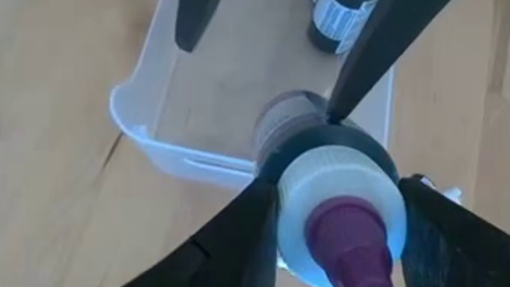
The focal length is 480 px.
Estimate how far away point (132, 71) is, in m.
0.325
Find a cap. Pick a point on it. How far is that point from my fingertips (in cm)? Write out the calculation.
Where the fingertips would meet: at (336, 214), depth ≈ 10.9 cm
Cap: at (346, 244), depth ≈ 7.7 cm
Forward = object depth - fingertip depth = 7.7 - 10.9 = -3.2 cm
Right of the fingertips ≈ -0.1 cm
Down from the fingertips ≈ -0.1 cm
Distance = √(forward² + right² + down²) = √((-3.2)² + (-0.1)² + (-0.1)²) = 3.2 cm
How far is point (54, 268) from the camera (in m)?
0.275
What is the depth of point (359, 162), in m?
0.093
